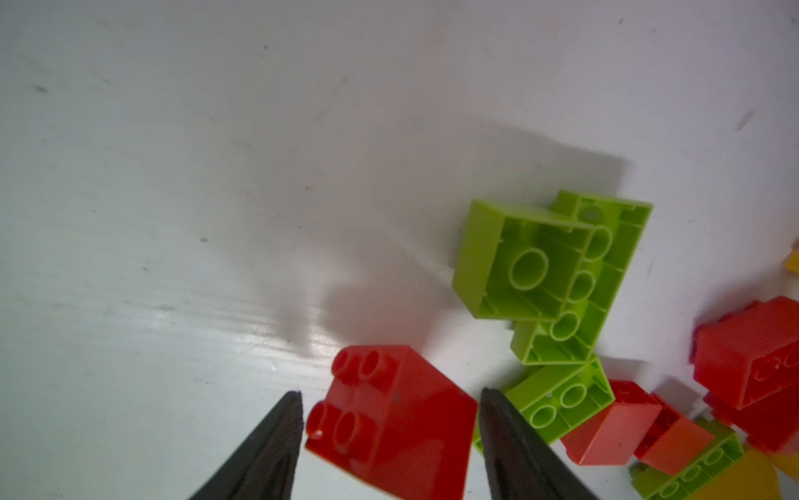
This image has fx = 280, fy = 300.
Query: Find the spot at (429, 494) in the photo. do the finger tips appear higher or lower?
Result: higher
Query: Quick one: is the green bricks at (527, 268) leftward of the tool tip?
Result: no
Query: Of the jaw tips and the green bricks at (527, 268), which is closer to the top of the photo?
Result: the green bricks at (527, 268)
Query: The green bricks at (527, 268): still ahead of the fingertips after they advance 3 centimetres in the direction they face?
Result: no
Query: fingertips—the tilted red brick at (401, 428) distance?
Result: approx. 1.5 centimetres
